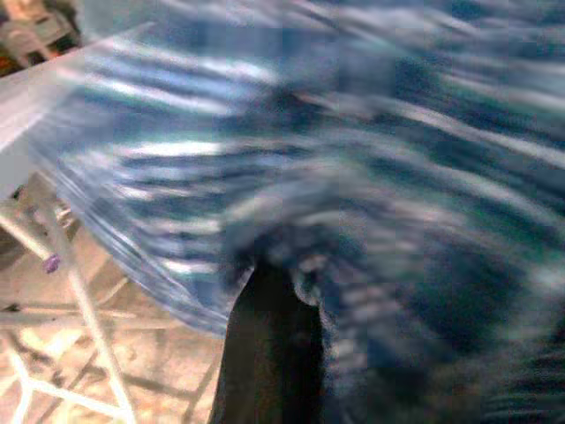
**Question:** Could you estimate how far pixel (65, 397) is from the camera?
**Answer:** 79.7 cm

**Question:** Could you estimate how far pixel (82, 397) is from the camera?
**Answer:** 79.0 cm

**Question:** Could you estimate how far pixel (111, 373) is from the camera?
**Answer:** 72.5 cm

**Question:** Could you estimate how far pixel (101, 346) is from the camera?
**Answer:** 70.9 cm

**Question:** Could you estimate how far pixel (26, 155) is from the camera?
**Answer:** 42.5 cm

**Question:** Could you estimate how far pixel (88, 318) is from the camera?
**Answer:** 69.1 cm

